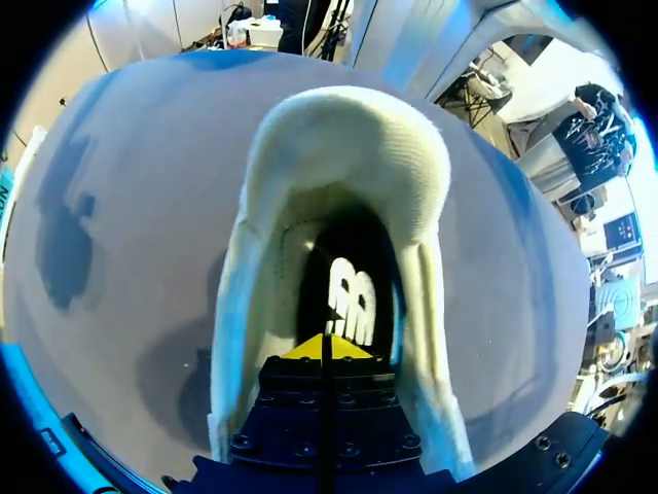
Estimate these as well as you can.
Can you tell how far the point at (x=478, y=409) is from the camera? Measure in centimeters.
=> 14.2
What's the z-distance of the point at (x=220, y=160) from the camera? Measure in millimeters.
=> 152
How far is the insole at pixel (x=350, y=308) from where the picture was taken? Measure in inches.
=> 3.9
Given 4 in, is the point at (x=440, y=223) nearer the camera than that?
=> nope
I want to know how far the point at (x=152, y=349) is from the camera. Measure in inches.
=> 4.4
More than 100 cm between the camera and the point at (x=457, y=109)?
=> yep
